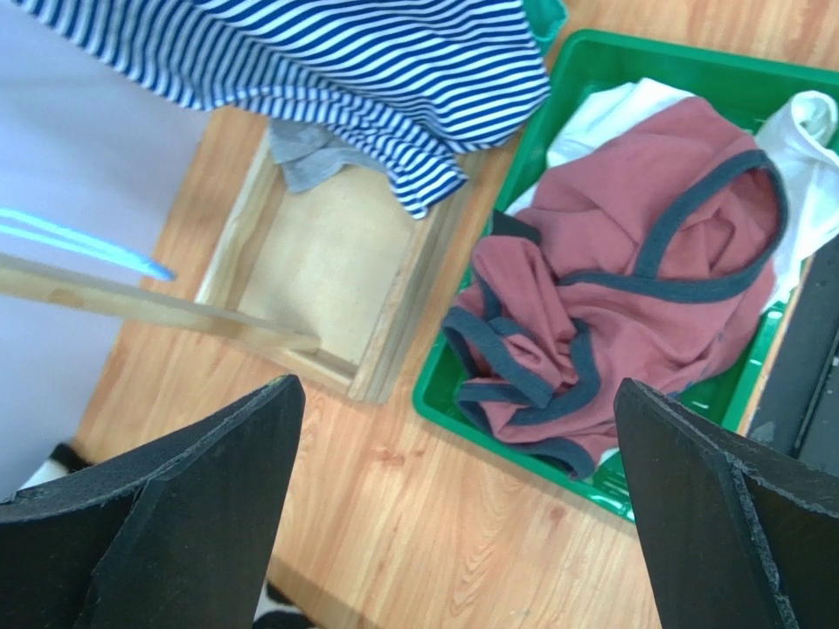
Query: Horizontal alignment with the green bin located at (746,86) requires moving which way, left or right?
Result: Confirmed: right.
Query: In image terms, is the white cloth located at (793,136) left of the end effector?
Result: no
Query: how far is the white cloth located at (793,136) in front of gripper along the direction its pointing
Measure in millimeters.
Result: Looks like 286 millimeters.
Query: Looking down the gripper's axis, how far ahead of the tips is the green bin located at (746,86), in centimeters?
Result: It's 36.7 centimeters.
